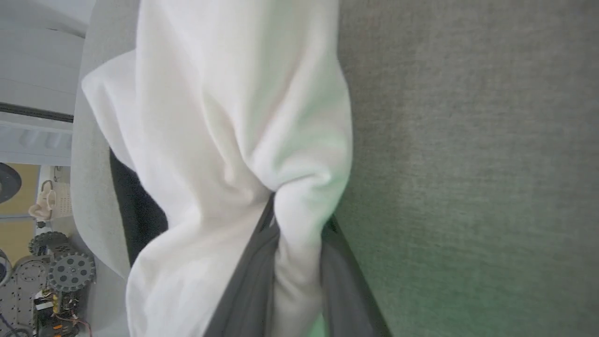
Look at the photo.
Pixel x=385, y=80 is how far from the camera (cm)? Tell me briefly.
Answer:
Pixel x=385, y=80 sits 10.8 cm from the camera.
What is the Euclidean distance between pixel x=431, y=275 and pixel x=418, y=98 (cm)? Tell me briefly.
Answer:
The Euclidean distance from pixel x=431, y=275 to pixel x=418, y=98 measures 7.7 cm.
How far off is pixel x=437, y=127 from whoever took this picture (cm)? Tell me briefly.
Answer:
Pixel x=437, y=127 has a depth from the camera of 9.7 cm.
